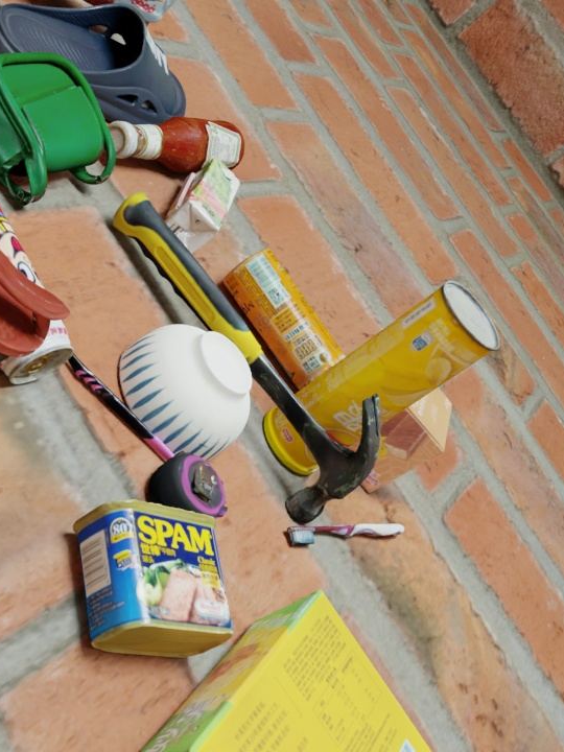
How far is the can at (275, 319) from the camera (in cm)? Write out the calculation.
Edge pixels: (241, 261), (321, 373)
Actual size across the line of sight ≈ 13.7 cm
Size in the image = √((321 - 241)² + (373 - 261)²) = 138 px
Focal length ≈ 960 px
Distance = focal length · actual size / size in the image = 960 · 13.7 / 138 = 95.3 cm
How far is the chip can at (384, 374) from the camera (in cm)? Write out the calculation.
Edge pixels: (276, 459), (484, 309)
Actual size across the line of sight ≈ 22.4 cm
Size in the image = √((484 - 276)² + (459 - 309)²) = 256 px
Distance = focal length · actual size / size in the image = 960 · 22.4 / 256 = 84.0 cm
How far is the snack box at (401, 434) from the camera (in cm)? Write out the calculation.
Edge pixels: (361, 485), (449, 430)
Actual size across the line of sight ≈ 10.3 cm
Size in the image = √((449 - 361)² + (485 - 430)²) = 104 px
Distance = focal length · actual size / size in the image = 960 · 10.3 / 104 = 95.1 cm
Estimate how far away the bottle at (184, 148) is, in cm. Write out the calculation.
Edge pixels: (114, 144), (244, 144)
Actual size across the line of sight ≈ 13.4 cm
Size in the image = 244 - 114 = 130 px
Distance = focal length · actual size / size in the image = 960 · 13.4 / 130 = 99.0 cm
